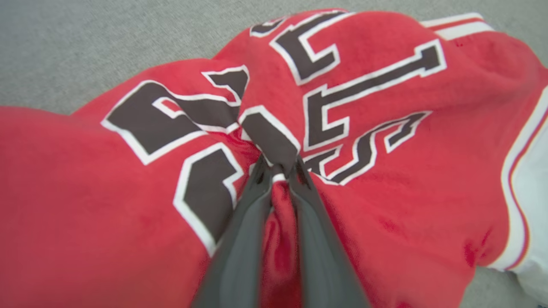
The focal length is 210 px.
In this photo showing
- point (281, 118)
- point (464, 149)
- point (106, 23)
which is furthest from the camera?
point (106, 23)

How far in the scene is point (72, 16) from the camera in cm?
13.2

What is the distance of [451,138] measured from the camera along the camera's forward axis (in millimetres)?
106

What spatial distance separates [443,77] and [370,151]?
0.143 feet

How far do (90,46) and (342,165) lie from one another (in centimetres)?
16.4

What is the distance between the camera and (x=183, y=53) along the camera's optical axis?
129 mm

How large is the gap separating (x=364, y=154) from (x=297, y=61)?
5.8 cm

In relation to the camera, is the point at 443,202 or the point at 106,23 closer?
the point at 443,202

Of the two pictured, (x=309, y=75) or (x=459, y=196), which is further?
(x=459, y=196)

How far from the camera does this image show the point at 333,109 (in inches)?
3.53

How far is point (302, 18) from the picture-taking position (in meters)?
0.086

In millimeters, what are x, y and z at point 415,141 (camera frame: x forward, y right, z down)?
(108, 74, -3)

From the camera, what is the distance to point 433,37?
83 mm

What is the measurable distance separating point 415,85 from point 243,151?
3.11 inches

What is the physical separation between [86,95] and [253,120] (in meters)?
0.102

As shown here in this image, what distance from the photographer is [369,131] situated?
10.1cm

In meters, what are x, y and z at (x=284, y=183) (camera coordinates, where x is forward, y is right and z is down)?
(0.082, 0.004, 0.015)

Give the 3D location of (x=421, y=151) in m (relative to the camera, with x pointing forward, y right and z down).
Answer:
(0.108, 0.078, 0.002)

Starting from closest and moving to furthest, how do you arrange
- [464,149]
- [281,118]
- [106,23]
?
[281,118] < [464,149] < [106,23]

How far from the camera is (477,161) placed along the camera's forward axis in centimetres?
10.8

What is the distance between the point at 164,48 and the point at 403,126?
146 mm

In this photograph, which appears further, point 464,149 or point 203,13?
point 203,13

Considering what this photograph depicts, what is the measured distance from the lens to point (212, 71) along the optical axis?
112 millimetres
